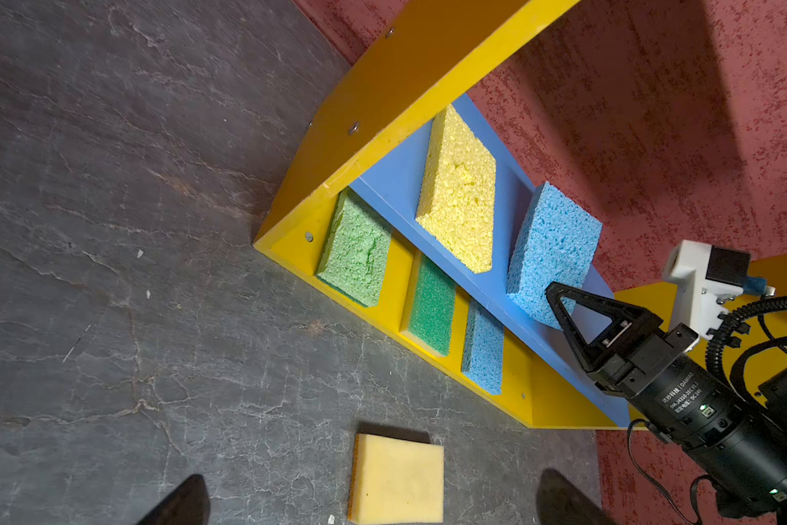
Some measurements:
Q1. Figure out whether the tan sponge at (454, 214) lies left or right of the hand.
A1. right

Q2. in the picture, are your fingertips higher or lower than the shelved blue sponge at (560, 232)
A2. lower

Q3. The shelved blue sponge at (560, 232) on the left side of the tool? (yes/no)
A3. no

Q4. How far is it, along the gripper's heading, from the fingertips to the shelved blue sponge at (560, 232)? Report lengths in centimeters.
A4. 27 centimeters

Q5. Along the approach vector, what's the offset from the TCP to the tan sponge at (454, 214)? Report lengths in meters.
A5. 0.19 meters

